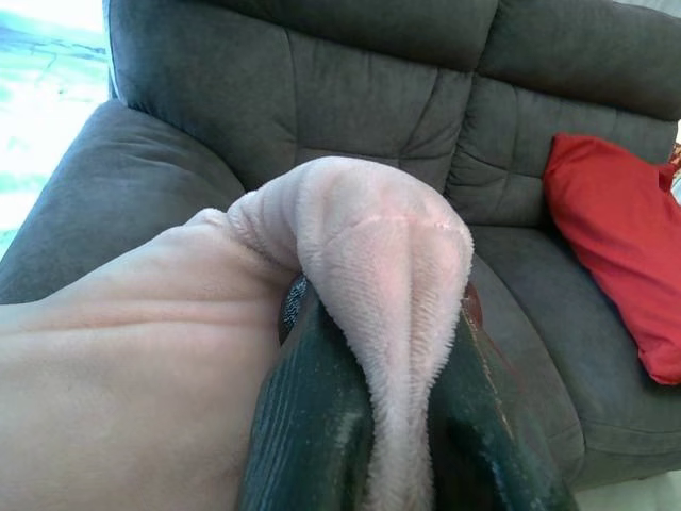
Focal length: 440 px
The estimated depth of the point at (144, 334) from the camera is 10 centimetres.
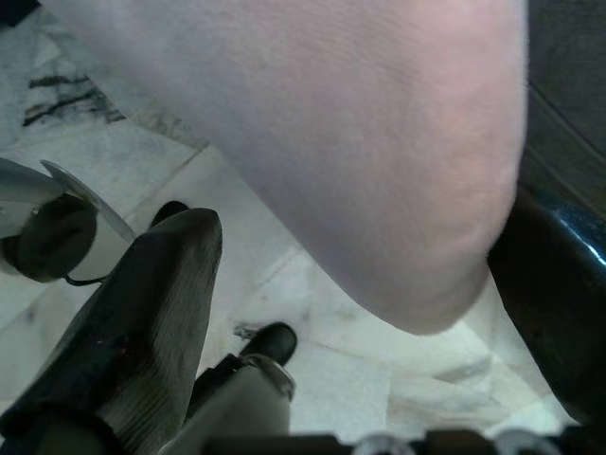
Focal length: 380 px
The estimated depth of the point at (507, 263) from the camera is 8 centimetres.
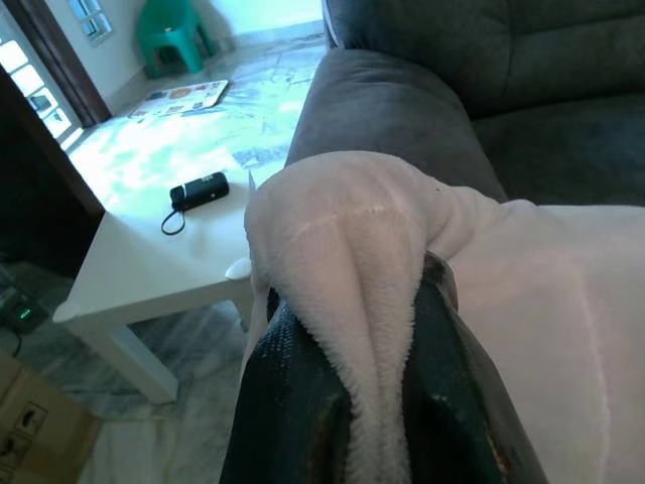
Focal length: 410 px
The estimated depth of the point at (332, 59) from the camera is 75 centimetres.
